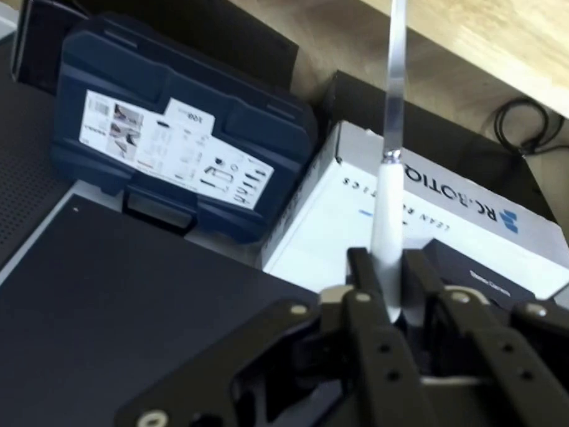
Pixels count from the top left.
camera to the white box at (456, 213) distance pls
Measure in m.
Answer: I'd estimate 0.643 m.
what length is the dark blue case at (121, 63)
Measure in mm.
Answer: I'd say 369 mm.
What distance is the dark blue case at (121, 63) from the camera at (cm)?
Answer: Approximately 61.7 cm.
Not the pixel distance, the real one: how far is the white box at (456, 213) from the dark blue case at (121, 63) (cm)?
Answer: approx 50.4 cm
